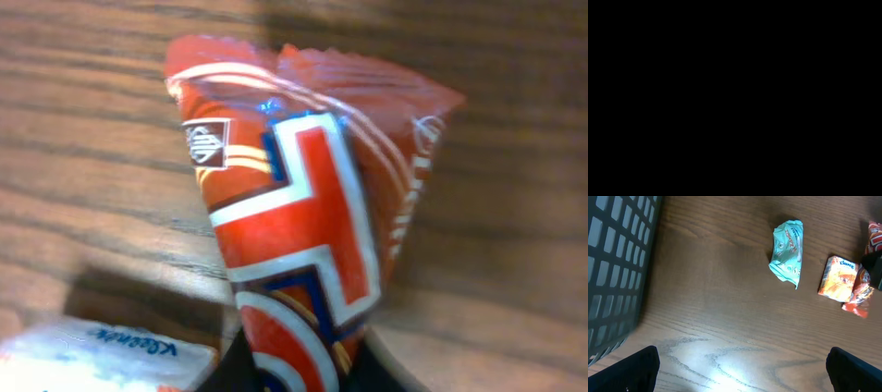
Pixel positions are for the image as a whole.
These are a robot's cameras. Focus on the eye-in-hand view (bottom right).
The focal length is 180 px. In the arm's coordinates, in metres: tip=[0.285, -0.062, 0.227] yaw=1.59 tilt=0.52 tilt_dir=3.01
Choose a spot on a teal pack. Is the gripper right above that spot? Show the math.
Teal pack: at (787, 250)
Spot straight below the gripper: (730, 320)
Error right in the picture ≈ 0.097 m
Error up in the picture ≈ 0.123 m
Picture right, in the arm's axes = (cos(yaw), sin(yaw)) = (cos(1.59), sin(1.59)) = (-0.019, 1.000)
Picture up, in the arm's axes = (-sin(yaw), cos(yaw)) = (-1.000, -0.019)
Move = error right × picture right + error up × picture up = 0.097 × (-0.019, 1.000) + 0.123 × (-1.000, -0.019) = (-0.125, 0.095) m
Goal = tip + move = (0.285, -0.062) + (-0.125, 0.095) = (0.160, 0.033) m
Distance to move = √((-0.125)² + 0.095²) = 0.157 m
Lined up (within 0.02 m)? 0.157 ≥ 0.02, so no
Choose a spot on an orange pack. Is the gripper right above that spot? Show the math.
Orange pack: at (841, 278)
Spot straight below the gripper: (730, 320)
Error right in the picture ≈ 0.198 m
Error up in the picture ≈ 0.076 m
Picture right, in the arm's axes = (cos(yaw), sin(yaw)) = (cos(1.59), sin(1.59)) = (-0.019, 1.000)
Picture up, in the arm's axes = (-sin(yaw), cos(yaw)) = (-1.000, -0.019)
Move = error right × picture right + error up × picture up = 0.198 × (-0.019, 1.000) + 0.076 × (-1.000, -0.019) = (-0.080, 0.197) m
Goal = tip + move = (0.285, -0.062) + (-0.080, 0.197) = (0.205, 0.135) m
Distance to move = √((-0.080)² + 0.197²) = 0.213 m
Lined up (within 0.02 m)? 0.213 ≥ 0.02, so no
